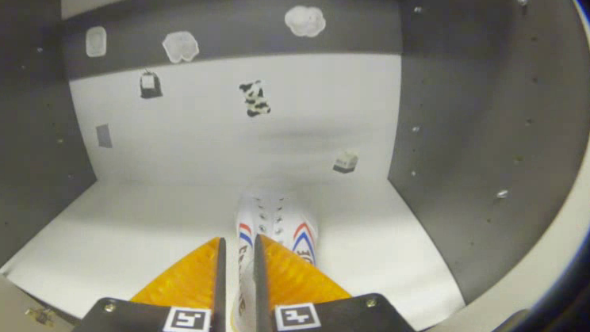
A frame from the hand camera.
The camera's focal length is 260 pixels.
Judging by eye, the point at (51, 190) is 235 millimeters from the camera.
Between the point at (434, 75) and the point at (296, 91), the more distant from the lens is the point at (296, 91).
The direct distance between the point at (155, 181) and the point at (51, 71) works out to 260 millimeters.
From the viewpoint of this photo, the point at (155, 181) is 356 millimeters away.
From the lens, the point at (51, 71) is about 214 millimeters away.
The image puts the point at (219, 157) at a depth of 344 millimeters.
